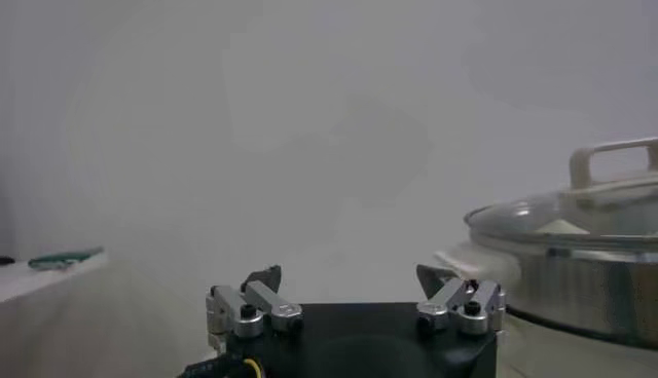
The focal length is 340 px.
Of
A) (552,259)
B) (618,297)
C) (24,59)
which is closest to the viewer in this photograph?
(618,297)

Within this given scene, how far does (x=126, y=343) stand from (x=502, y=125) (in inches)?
32.35

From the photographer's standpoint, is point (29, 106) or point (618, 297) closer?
point (618, 297)

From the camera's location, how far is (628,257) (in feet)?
0.704

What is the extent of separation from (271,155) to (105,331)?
0.449 metres

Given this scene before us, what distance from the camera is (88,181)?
614 millimetres

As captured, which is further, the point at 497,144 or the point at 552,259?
the point at 497,144

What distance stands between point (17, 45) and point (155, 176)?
1.088 feet

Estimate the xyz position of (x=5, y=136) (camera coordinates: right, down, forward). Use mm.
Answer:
(-589, -101, 604)

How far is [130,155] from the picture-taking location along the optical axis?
0.618 meters

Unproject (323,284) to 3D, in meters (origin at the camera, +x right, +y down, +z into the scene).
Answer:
(-0.017, 0.175, 0.644)

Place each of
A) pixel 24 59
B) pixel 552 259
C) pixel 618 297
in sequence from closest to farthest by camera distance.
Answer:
pixel 618 297 → pixel 552 259 → pixel 24 59

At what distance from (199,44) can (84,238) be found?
1.364 ft

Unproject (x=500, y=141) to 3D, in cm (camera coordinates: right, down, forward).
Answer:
(32.5, -9.9, 65.1)

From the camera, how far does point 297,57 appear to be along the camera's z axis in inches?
24.67

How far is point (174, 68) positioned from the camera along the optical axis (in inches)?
24.28

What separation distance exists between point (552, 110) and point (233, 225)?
65.2cm

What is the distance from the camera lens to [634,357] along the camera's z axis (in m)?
0.217

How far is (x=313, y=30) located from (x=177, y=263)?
50.2 cm

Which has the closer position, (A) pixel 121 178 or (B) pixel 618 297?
(B) pixel 618 297

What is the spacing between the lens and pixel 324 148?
0.636m

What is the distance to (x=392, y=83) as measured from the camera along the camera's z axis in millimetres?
636

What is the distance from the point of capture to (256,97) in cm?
62.6
